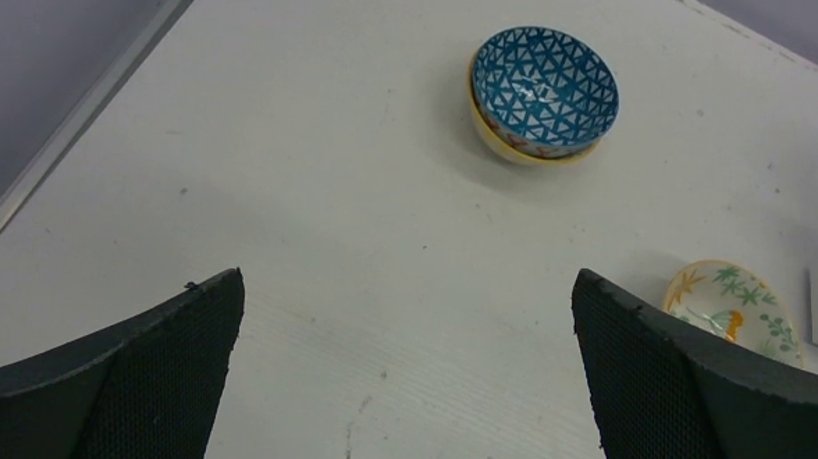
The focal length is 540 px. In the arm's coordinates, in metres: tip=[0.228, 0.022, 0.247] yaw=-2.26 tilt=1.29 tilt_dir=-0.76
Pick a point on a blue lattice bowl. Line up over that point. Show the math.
Blue lattice bowl: at (544, 89)
Where the gripper would land: (325, 406)
Error right in the image: about 0.164 m
Error up in the image: about 0.261 m
Image right, in the arm's axes = (cos(yaw), sin(yaw)) = (cos(-2.26), sin(-2.26)) = (-0.636, -0.772)
Image up, in the arm's axes = (-sin(yaw), cos(yaw)) = (0.772, -0.636)
Move = error right * image right + error up * image up = 0.164 * (-0.636, -0.772) + 0.261 * (0.772, -0.636) = (0.097, -0.293) m
New position = tip + move = (0.228, 0.022) + (0.097, -0.293) = (0.325, -0.271) m
Distance to move = sqrt(0.097^2 + (-0.293)^2) = 0.309 m
Lined up to begin with (within 0.02 m)? 0.309 >= 0.02, so no
